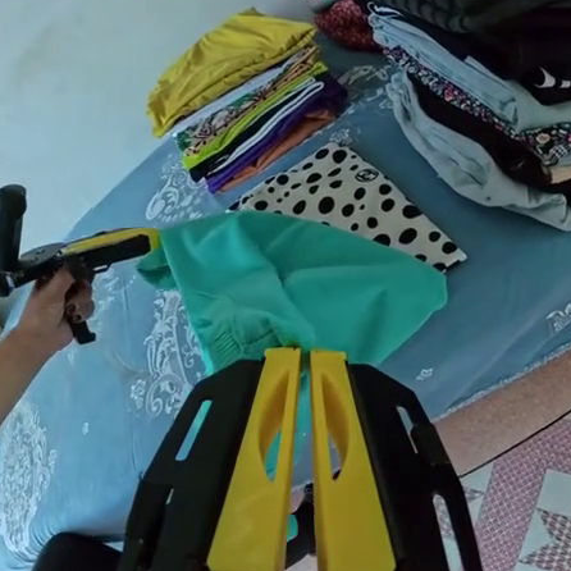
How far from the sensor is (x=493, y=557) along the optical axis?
701mm

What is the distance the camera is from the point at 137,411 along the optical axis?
2.236ft

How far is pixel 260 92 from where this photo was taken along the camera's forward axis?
0.762 m

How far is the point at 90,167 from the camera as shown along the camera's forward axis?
1317 millimetres

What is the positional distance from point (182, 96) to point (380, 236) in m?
0.523

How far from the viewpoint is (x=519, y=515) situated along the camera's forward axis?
73.2 cm

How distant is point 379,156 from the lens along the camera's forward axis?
2.272 ft

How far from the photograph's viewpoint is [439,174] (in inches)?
21.69

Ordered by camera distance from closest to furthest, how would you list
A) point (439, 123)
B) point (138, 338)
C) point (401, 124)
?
point (439, 123)
point (401, 124)
point (138, 338)

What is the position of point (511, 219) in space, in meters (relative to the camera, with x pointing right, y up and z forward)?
(0.338, 0.114, 0.486)

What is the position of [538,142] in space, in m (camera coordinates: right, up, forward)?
(0.288, 0.182, 0.351)

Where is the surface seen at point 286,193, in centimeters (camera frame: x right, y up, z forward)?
(0.0, 18.8, 73.6)

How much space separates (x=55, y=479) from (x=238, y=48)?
3.858ft

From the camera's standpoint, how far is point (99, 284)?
1069 mm

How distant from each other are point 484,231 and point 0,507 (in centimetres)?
157.1

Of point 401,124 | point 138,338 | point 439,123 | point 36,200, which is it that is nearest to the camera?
point 439,123

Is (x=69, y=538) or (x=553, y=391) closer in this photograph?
(x=69, y=538)

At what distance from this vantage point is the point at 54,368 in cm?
100.0

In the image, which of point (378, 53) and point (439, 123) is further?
point (378, 53)

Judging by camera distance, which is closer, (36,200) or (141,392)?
(141,392)

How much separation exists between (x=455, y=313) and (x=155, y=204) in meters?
0.945

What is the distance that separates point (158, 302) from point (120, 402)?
0.808 feet

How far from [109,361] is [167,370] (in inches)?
9.72
